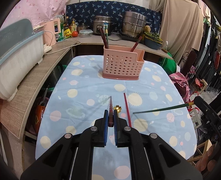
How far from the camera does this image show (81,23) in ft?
3.113

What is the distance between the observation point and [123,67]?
0.364m

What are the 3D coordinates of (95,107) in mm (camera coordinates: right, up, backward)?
(-53, -65, -295)

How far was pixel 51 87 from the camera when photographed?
528mm

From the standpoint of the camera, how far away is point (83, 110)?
0.280 m

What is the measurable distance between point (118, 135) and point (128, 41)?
969 mm

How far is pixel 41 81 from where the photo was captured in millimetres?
263

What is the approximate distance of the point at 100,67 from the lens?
0.469 metres

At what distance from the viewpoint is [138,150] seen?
5.0 cm

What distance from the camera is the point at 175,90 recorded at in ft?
1.347

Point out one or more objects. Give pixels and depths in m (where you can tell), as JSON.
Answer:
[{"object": "pink perforated caddy", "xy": [121, 66], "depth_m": 0.361}, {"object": "bench", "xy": [83, 83], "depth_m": 0.368}, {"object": "small gold spoon", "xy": [117, 108]}, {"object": "dark red chopstick", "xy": [110, 105]}]

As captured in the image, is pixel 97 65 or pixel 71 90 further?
pixel 97 65

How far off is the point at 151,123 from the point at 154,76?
30.8 cm

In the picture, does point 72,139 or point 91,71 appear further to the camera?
point 91,71

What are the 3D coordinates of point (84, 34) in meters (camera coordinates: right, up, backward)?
(-0.291, 0.601, -0.752)

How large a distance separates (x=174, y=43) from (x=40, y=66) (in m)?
1.722

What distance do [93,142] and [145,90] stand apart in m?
0.360

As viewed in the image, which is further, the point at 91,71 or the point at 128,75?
the point at 91,71
